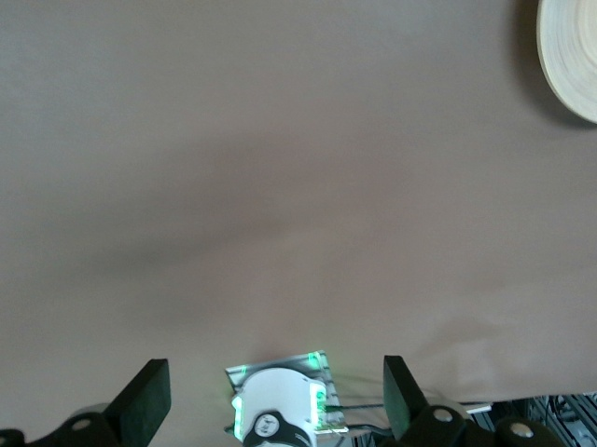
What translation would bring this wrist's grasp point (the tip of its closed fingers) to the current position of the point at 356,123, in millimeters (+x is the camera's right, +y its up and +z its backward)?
(86, 205, -331)

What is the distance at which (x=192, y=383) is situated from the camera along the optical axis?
0.705 meters

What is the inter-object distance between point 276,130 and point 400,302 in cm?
36.3

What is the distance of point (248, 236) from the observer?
22.28 inches

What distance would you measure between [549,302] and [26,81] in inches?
34.57

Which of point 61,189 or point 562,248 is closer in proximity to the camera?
point 61,189

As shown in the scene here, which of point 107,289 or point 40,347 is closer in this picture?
point 107,289

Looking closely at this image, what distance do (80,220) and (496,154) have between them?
62.6 cm

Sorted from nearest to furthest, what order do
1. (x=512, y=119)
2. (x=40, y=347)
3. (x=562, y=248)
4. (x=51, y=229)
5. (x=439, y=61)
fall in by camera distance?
(x=439, y=61) → (x=512, y=119) → (x=51, y=229) → (x=562, y=248) → (x=40, y=347)

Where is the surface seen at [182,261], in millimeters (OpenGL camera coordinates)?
(-192, -54, -583)

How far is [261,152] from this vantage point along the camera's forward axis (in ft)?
1.667

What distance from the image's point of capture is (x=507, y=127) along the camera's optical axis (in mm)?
503

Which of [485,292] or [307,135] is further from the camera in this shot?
[485,292]

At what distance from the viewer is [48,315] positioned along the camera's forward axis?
24.48 inches

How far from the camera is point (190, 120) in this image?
1.593 ft

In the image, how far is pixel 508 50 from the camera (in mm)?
459

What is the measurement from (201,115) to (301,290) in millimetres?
319

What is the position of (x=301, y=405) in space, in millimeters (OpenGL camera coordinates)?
(1, -323, -651)

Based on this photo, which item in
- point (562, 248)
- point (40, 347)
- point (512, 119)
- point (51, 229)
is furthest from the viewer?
point (40, 347)

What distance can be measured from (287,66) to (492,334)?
593mm

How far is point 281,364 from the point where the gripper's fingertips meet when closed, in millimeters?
563

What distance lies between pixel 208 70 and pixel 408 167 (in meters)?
0.303

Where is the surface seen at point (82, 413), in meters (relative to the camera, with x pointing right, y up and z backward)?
(-0.066, -0.056, -0.108)

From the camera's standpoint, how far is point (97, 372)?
685 mm

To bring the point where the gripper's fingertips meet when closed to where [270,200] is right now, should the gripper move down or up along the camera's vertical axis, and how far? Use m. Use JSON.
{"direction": "up", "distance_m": 0.102}

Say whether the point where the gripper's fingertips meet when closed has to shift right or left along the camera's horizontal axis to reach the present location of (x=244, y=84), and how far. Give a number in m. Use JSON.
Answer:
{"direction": "left", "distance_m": 0.063}

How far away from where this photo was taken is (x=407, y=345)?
0.677 meters
